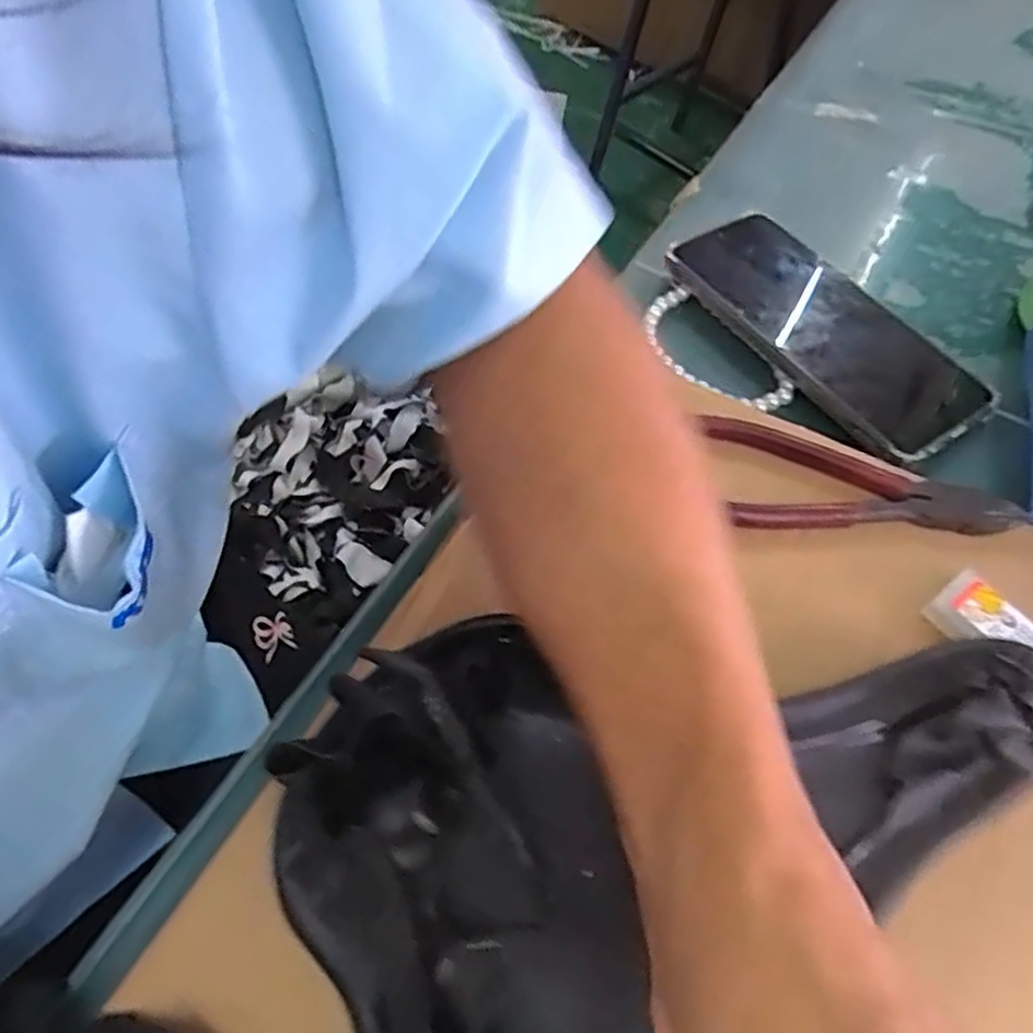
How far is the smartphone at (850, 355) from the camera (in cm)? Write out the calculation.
Edges: (696, 235), (953, 442)
Actual size parallel to the image plane ≈ 16.3 cm
Size in the image = √((953 − 696)² + (442 − 235)²) = 330 px
Focal length ≈ 760 px
Distance = focal length × actual size / size in the image = 760 × 16.3 / 330 = 37.5 cm
